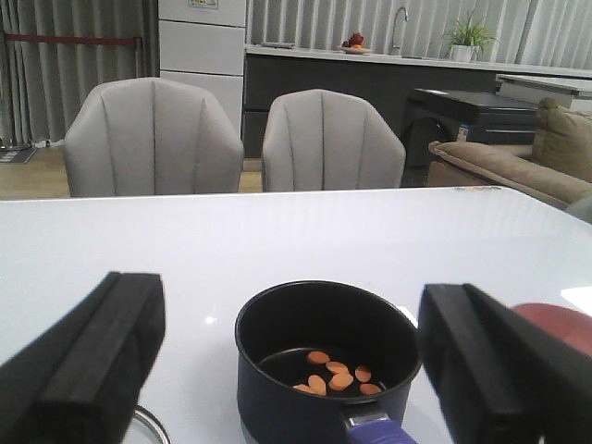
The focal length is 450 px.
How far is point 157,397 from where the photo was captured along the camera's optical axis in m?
0.432

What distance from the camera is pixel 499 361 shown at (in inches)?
3.17

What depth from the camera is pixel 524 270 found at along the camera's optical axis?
753 mm

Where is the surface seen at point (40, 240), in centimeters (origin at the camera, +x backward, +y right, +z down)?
(-70.2, -39.4, 6.1)

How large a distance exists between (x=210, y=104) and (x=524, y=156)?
1.450m

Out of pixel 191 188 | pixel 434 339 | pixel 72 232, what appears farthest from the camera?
pixel 191 188

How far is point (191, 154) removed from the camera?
133.3 cm

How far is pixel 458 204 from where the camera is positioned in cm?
103.1

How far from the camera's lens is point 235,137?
4.288 ft

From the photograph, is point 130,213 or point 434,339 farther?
point 130,213

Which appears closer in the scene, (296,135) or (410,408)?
(410,408)

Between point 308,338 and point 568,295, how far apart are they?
43.7 cm

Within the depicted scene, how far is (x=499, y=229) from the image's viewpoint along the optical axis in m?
0.909

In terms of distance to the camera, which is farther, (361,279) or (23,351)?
(361,279)

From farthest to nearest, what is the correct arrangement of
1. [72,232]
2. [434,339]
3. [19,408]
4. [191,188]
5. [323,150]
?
[323,150], [191,188], [72,232], [434,339], [19,408]

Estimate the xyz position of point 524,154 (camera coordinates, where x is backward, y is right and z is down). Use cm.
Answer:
(-203.5, 101.2, -21.1)

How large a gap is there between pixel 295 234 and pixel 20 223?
0.455 metres

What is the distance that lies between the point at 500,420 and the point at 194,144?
131.6cm

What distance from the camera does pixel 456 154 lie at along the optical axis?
181.2 cm

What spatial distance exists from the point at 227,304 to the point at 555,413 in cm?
54.0

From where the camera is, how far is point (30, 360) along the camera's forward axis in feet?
0.239

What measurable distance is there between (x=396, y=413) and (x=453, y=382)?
1.049 ft

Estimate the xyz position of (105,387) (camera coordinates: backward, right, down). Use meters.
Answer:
(-0.072, -0.030, 0.029)
